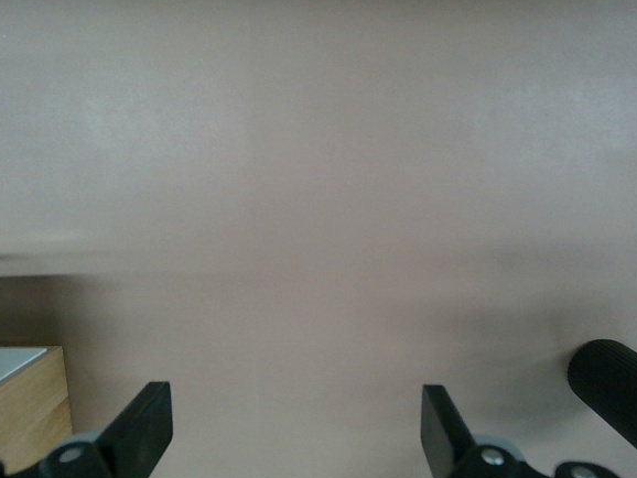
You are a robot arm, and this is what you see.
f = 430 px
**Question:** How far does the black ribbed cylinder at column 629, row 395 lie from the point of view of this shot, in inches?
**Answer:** 18.3 in

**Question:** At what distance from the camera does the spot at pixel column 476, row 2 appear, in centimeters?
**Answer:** 50.5 cm

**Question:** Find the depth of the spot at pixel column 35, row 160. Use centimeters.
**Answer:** 54.7 cm

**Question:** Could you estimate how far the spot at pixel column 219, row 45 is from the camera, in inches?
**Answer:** 20.5 in

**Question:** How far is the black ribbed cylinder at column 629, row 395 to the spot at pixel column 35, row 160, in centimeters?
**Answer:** 76.6 cm

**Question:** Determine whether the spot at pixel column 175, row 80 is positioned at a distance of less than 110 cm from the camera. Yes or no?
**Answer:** Yes

